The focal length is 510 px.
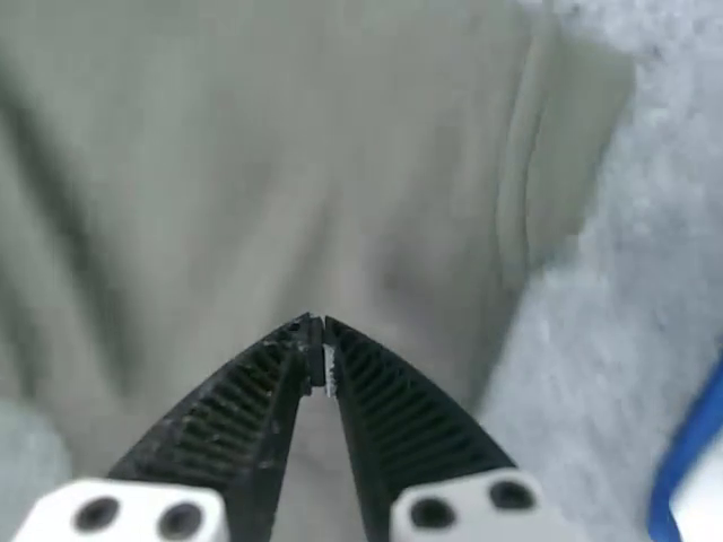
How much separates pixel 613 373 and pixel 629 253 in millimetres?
43

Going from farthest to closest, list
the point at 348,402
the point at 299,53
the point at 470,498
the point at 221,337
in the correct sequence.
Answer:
the point at 221,337
the point at 299,53
the point at 348,402
the point at 470,498

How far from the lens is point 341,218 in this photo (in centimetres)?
16.2

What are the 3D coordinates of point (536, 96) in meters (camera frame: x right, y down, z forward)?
(0.052, -0.049, 0.150)

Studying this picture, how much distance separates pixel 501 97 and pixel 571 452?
12.8cm

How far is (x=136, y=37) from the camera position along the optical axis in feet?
0.487

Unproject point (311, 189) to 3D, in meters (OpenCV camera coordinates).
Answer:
(-0.014, -0.023, 0.160)

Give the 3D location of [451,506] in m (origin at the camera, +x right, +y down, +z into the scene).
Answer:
(0.014, 0.035, 0.075)

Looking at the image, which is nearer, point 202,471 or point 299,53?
point 202,471

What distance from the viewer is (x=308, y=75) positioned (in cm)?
15.0

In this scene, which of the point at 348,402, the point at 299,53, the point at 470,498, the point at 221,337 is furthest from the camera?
the point at 221,337

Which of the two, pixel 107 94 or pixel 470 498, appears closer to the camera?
pixel 470 498

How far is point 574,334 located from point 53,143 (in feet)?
0.582

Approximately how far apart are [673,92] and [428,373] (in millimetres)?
114

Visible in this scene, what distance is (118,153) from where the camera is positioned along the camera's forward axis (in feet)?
0.520

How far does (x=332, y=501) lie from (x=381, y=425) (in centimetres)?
11.9

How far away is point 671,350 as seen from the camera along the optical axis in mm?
173

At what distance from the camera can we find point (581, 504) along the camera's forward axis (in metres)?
0.195

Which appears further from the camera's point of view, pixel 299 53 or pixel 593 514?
pixel 593 514

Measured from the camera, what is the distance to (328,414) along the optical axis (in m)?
0.185

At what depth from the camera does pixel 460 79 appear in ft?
0.489

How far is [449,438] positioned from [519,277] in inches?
3.47

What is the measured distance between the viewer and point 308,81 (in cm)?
15.1
